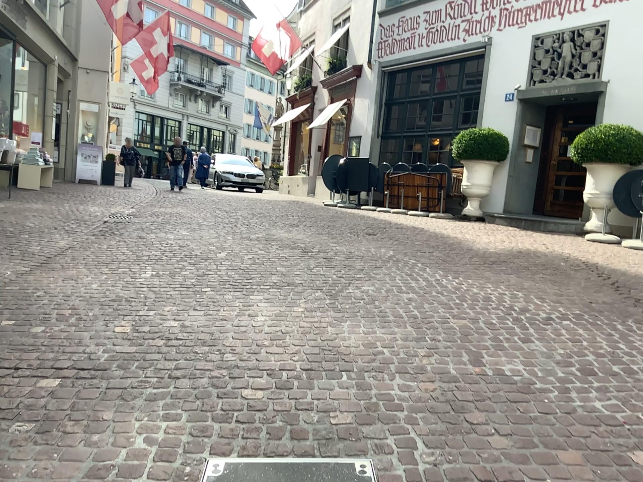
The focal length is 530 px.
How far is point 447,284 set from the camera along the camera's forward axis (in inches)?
192

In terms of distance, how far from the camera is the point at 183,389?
8.69 feet

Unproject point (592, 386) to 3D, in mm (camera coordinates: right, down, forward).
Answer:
(1475, 776, 2852)

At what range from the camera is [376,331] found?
3.55 metres

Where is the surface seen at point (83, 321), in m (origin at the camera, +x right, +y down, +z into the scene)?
(-1.55, 0.53, 3.56)

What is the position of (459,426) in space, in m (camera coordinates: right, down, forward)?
(0.64, 0.83, 2.39)

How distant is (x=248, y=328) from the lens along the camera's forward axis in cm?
351

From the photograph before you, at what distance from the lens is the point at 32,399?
248 cm

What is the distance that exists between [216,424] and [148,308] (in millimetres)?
1746

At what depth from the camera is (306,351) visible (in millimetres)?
3166

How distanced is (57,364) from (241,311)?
4.33 ft

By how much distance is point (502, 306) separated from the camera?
4.21 m

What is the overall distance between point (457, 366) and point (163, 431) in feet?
5.38

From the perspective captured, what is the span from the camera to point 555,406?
2.62m

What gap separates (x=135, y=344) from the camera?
3.19 m

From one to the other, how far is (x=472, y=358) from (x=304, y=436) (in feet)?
4.30

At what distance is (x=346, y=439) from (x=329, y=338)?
114 centimetres
